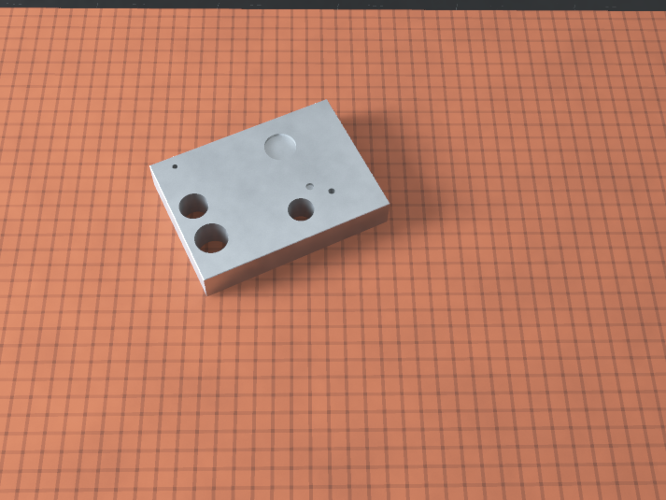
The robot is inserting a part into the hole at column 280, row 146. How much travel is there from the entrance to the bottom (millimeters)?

~3 millimetres

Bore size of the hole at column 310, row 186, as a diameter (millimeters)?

~7 millimetres

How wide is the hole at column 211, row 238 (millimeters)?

~29 millimetres

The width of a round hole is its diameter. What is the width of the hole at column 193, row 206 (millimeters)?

~26 millimetres

